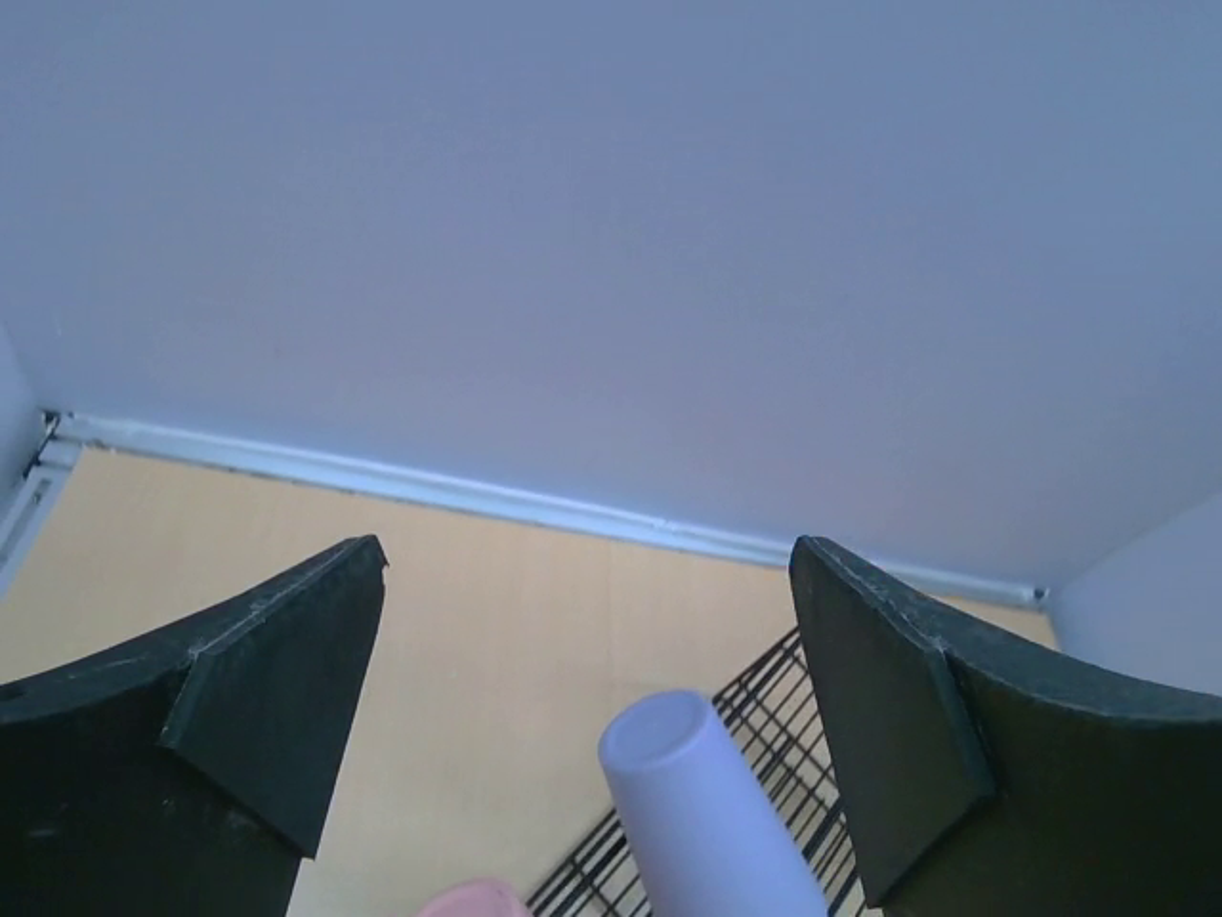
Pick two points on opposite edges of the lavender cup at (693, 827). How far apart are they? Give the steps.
Real span ≈ 7.1 cm
Edge pixels: (635, 857), (764, 792)
Span in the image = √((764 - 635)² + (857 - 792)²) = 144 px
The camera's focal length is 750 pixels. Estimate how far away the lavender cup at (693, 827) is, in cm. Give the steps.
Depth = focal length · real span / span in the image = 750 · 7.1 / 144 = 37.0 cm
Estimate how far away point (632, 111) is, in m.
0.473
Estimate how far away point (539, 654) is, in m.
0.706
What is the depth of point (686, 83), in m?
0.460
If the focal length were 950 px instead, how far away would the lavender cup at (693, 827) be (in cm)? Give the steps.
Depth = focal length · real span / span in the image = 950 · 7.1 / 144 = 46.8 cm
